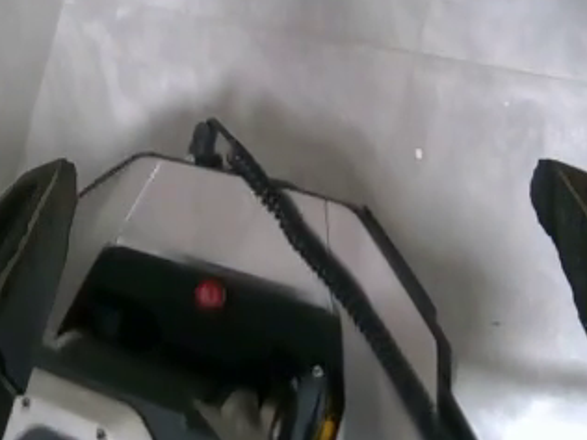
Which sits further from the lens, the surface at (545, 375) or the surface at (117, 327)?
surface at (545, 375)
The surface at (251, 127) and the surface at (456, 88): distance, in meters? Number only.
0.276
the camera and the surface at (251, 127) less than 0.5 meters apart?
No.
